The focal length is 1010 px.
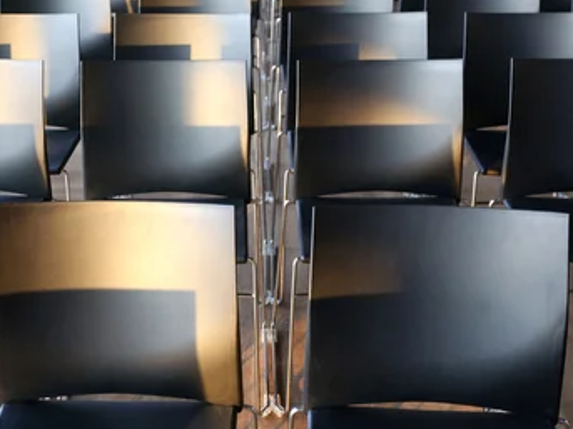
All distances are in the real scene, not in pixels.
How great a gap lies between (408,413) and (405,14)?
5.99 ft

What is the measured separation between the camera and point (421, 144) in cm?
310

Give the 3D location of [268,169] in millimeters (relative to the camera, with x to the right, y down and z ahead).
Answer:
(-82, -199, 4465)

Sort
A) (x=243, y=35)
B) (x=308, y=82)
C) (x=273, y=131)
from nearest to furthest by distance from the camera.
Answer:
(x=308, y=82) → (x=243, y=35) → (x=273, y=131)

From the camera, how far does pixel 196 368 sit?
6.90 ft

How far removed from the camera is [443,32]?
4.29 meters

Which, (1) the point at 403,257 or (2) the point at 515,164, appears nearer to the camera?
(1) the point at 403,257

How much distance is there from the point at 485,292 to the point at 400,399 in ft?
0.92

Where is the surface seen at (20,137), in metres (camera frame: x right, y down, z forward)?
(-0.81, -0.24, 3.06)

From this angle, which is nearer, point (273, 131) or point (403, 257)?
point (403, 257)

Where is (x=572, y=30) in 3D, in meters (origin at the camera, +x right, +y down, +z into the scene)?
(1.01, -0.65, 3.65)

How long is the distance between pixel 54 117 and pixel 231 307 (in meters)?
1.96

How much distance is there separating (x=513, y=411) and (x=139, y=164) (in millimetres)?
1451

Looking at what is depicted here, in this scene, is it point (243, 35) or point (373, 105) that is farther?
point (243, 35)

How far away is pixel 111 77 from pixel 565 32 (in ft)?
5.42

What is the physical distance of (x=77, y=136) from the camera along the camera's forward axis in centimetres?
380

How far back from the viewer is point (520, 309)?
2.09 m

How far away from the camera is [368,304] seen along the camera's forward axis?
210 centimetres

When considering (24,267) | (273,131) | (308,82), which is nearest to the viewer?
(24,267)

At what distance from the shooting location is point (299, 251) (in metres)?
2.94

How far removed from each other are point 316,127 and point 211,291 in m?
1.10

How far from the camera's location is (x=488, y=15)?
12.0 feet

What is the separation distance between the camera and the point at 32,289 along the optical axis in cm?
207
